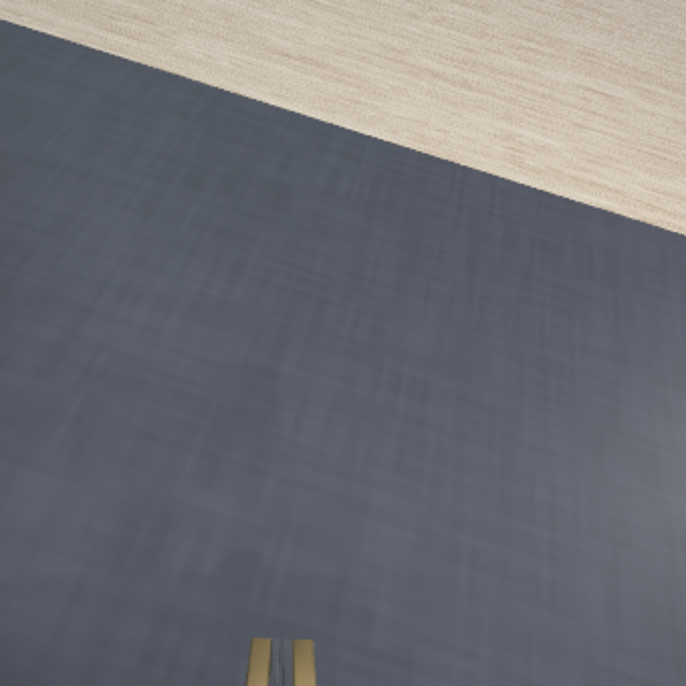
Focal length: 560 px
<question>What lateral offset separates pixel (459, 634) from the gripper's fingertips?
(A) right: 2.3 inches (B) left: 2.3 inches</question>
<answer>A</answer>
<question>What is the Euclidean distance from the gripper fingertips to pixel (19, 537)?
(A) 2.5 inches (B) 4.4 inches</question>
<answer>B</answer>
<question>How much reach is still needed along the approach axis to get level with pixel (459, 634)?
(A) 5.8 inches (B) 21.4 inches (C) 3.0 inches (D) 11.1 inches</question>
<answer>C</answer>
